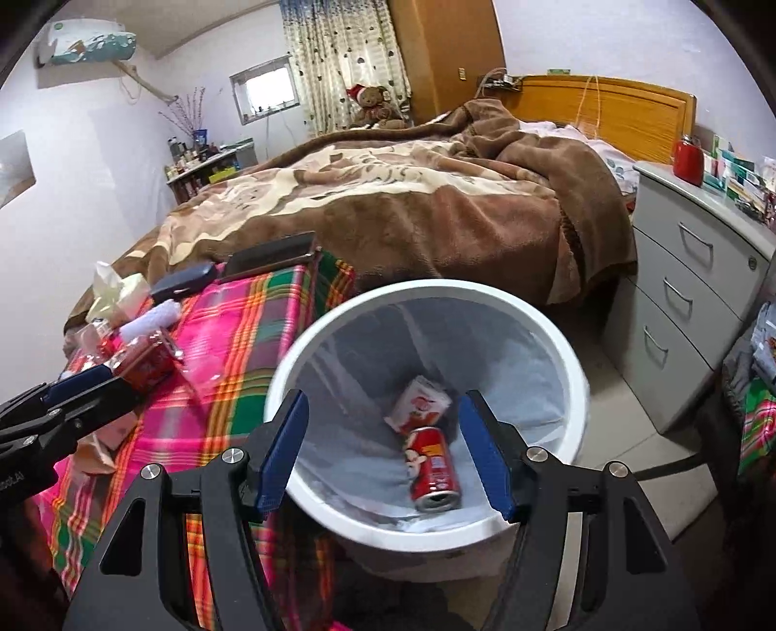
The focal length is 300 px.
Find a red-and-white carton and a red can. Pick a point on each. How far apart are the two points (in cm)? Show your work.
Red-and-white carton: at (422, 403), depth ≈ 32.0 cm
Red can: at (434, 469), depth ≈ 26.6 cm
Gap across the image ≈ 5.5 cm
Depth gap = 32.0 − 26.6 = 5.4 cm
Straight-line distance = √(gap across the image² + depth gap²) = √(5.5² + 5.4²) = 7.7 cm
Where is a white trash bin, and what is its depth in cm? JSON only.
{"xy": [558, 350], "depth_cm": 19.9}
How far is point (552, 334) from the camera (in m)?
0.21
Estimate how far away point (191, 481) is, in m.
0.06
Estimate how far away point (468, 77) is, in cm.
135.1
